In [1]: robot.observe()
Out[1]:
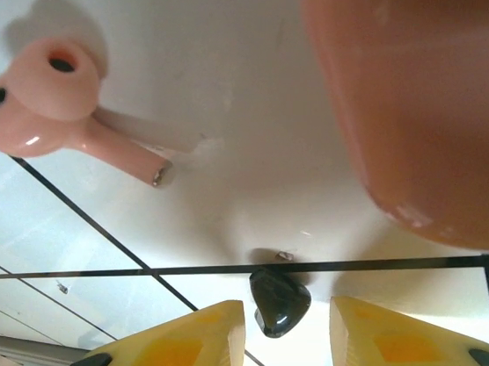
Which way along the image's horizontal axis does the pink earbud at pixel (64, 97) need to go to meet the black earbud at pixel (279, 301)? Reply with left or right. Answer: Right.
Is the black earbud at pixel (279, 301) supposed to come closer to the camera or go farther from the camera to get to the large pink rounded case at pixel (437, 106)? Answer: Closer.
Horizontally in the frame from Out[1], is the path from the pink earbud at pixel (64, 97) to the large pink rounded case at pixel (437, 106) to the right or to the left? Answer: Right.
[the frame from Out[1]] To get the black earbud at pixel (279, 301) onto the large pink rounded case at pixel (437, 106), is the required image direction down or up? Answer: Up.
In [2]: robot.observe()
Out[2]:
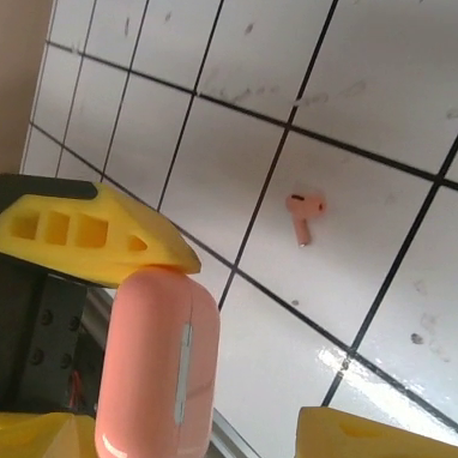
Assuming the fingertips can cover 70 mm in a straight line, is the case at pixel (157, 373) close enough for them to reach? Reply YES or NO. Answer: YES.
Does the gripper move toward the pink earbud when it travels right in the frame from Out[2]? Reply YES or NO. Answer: YES.
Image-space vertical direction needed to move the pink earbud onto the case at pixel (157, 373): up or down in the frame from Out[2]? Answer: Down.
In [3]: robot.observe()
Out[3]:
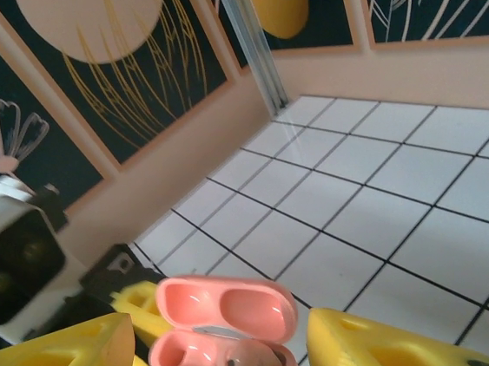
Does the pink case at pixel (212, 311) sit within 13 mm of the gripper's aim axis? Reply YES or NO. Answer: NO.
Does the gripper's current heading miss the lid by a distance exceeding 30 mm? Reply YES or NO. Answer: NO.
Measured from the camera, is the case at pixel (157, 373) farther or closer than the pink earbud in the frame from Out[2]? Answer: Closer.
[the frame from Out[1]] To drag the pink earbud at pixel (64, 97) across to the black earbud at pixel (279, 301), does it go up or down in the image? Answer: Down.
